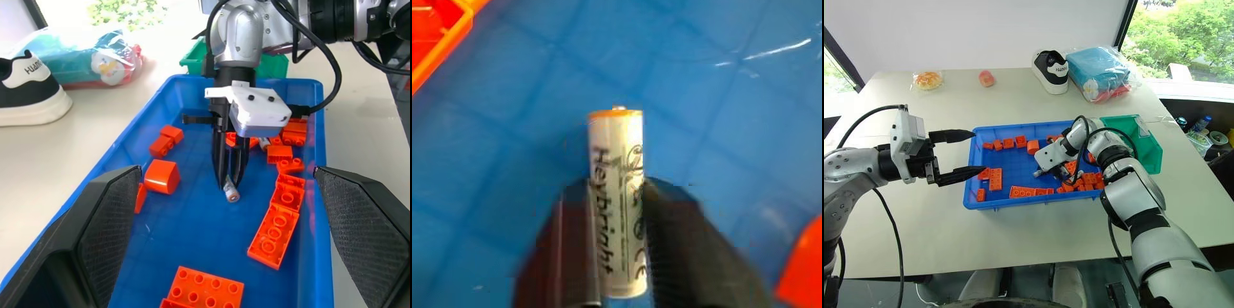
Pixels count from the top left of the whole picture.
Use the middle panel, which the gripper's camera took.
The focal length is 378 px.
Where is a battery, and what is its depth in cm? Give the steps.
Pixel: (619, 201)
Endpoints: (614, 108), (620, 298)
Size in pixels = √((620 − 614)² + (298 − 108)²) = 190 px
True size ≈ 5.0 cm
Distance = focal length × true size ÷ size in pixels = 378 × 5.0 ÷ 190 = 9.9 cm
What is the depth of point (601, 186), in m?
0.094
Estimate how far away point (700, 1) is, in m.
0.121
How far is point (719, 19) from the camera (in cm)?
12.4
